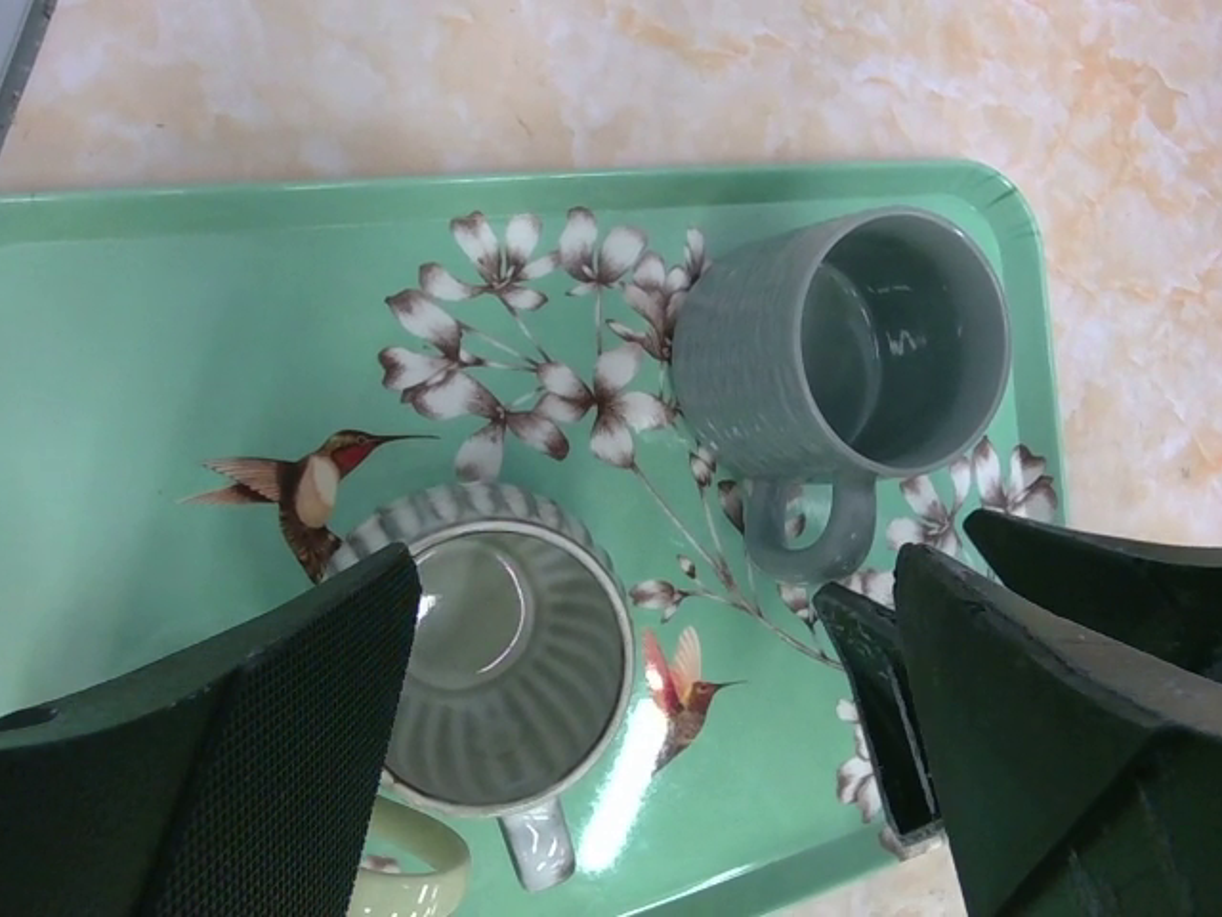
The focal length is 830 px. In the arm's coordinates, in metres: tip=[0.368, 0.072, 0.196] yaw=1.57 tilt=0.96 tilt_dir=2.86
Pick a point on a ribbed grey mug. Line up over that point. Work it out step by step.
Ribbed grey mug: at (841, 363)
Where the gripper would land: (534, 536)
Gap right in the image ≈ 0.153 m
Gap up in the image ≈ 0.068 m
Image right, in the arm's axes = (cos(yaw), sin(yaw)) = (cos(1.57), sin(1.57)) = (0.001, 1.000)
Image up, in the arm's axes = (-sin(yaw), cos(yaw)) = (-1.000, 0.001)
Move = gap right * image right + gap up * image up = 0.153 * (0.001, 1.000) + 0.068 * (-1.000, 0.001) = (-0.068, 0.153) m
New position = tip + move = (0.368, 0.072) + (-0.068, 0.153) = (0.300, 0.225) m
Distance to move = sqrt((-0.068)^2 + 0.153^2) = 0.167 m
Lined up before the move (within 0.02 m)? 0.167 >= 0.02, so no
